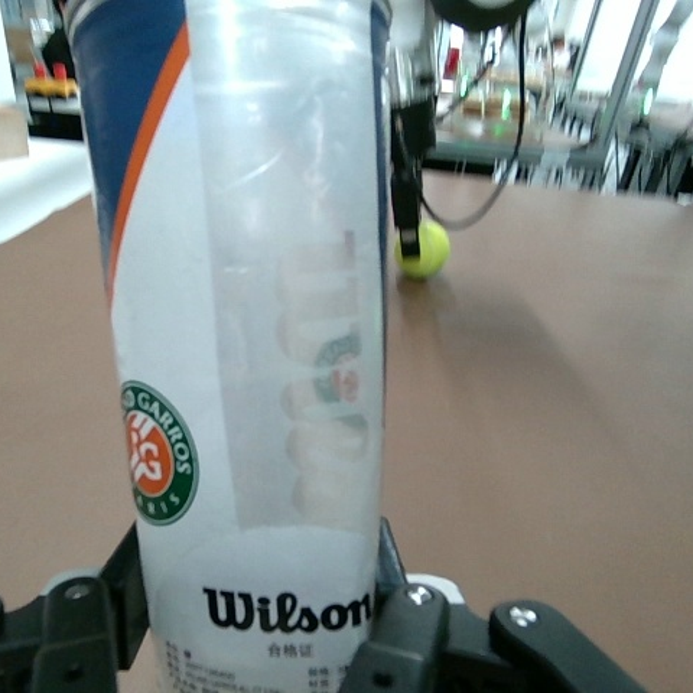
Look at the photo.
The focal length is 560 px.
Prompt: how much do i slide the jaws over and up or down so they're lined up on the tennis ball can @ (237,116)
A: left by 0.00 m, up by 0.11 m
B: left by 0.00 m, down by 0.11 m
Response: A

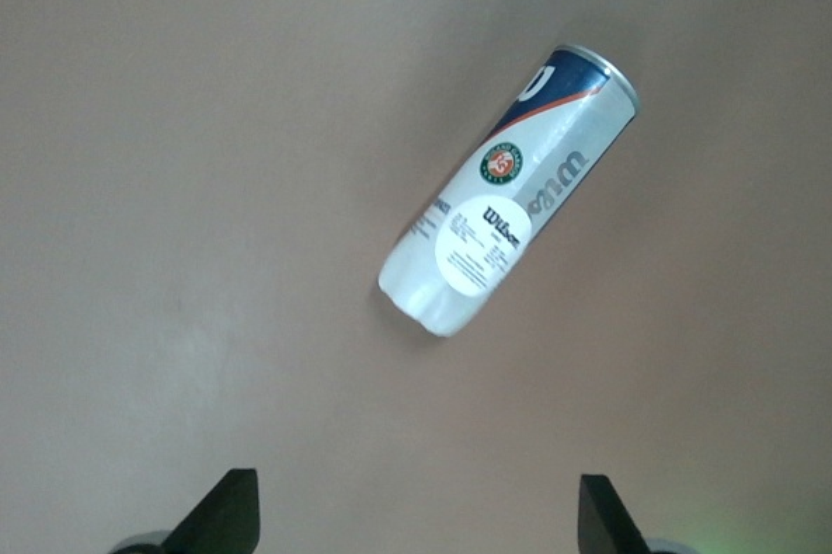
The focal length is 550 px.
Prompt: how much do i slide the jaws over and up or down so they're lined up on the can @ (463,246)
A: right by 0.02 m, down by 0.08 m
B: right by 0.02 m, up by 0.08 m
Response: B

